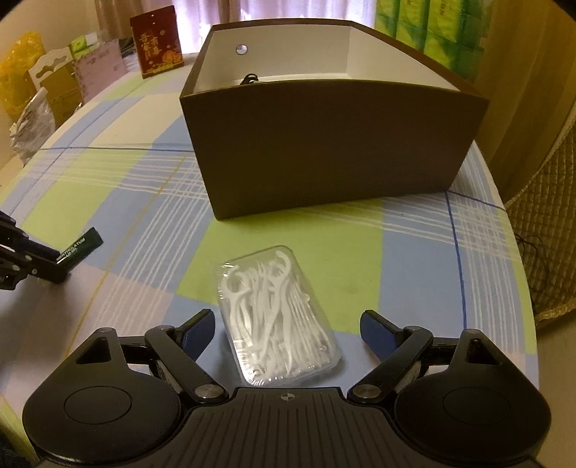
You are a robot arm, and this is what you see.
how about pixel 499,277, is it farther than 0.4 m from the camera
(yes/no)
No

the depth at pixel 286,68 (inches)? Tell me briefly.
Pixel 286,68 has a depth from the camera of 16.2 in.

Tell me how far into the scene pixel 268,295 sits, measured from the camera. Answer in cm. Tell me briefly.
Looking through the camera, pixel 268,295 is about 16.1 cm away.

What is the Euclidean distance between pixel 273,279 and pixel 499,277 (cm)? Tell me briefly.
The estimated distance from pixel 499,277 to pixel 273,279 is 20.8 cm.

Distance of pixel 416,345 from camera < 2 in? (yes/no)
No

